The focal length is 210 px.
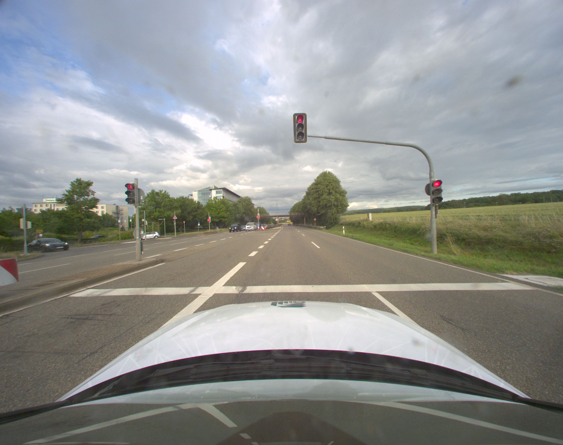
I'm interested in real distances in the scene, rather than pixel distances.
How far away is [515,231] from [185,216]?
59.4m

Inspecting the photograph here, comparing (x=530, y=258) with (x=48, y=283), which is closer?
(x=48, y=283)

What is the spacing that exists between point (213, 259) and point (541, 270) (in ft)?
36.6

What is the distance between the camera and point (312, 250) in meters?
11.3

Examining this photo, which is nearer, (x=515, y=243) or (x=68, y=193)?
(x=515, y=243)

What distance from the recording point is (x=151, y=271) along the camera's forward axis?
7.08 meters

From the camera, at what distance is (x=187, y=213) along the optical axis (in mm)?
58509

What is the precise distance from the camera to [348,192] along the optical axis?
1955 inches

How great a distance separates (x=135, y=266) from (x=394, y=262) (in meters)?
9.16

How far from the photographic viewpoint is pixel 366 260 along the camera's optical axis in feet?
26.7

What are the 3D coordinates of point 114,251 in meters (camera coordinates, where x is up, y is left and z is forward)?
(-2.25, 12.84, 15.82)

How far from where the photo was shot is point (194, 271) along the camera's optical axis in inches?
272

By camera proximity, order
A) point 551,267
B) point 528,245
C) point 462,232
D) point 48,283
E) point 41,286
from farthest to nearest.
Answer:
point 462,232 > point 528,245 > point 551,267 > point 48,283 > point 41,286

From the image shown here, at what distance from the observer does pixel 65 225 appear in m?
45.2

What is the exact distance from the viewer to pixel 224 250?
12376mm

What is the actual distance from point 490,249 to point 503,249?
1.58 feet

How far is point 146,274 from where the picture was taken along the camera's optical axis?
657cm

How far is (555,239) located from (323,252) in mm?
8803

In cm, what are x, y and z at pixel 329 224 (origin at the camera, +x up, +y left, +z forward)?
(-80, -1010, 4793)

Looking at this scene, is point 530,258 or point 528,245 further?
point 528,245

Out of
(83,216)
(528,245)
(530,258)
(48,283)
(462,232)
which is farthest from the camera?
(83,216)

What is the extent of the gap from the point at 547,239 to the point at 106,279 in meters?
15.7

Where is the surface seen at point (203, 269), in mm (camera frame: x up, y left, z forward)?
(-1619, 2811, 7227)
